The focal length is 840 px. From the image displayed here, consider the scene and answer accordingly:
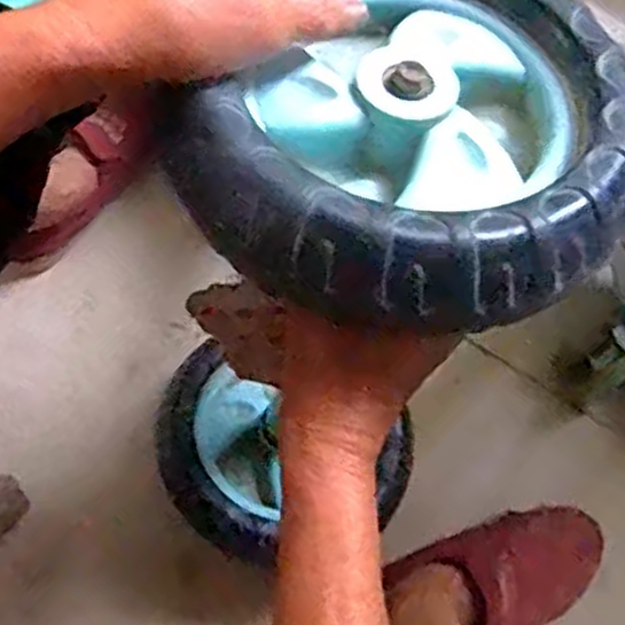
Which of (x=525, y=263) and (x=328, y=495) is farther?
(x=328, y=495)

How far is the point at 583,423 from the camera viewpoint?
2.445 ft

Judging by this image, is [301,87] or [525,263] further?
[301,87]

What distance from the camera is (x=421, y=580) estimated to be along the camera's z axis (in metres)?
0.67

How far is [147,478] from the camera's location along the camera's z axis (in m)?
0.73

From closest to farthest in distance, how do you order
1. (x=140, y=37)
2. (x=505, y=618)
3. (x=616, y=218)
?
(x=140, y=37)
(x=616, y=218)
(x=505, y=618)

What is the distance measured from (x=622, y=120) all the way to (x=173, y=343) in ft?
1.61

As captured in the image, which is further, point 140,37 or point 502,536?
point 502,536

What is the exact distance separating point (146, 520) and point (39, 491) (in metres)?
0.09

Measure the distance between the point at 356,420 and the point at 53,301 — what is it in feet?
1.54

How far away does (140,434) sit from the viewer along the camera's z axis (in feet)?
2.41

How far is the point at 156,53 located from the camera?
29.1 centimetres

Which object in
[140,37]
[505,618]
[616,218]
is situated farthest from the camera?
[505,618]

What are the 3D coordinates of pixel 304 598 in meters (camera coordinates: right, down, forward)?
(-0.004, 0.104, 0.321)

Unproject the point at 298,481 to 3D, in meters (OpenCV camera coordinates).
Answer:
(-0.006, 0.065, 0.337)

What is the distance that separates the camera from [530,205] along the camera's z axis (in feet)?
0.98

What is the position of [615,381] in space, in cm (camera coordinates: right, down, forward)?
(25.0, 5.5, 72.9)

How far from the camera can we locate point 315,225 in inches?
11.44

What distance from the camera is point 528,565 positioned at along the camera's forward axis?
0.69 meters

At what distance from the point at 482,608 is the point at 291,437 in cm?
39.8

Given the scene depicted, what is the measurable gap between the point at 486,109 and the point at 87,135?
411 millimetres

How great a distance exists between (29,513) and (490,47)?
1.802 ft

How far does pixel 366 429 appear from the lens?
345mm
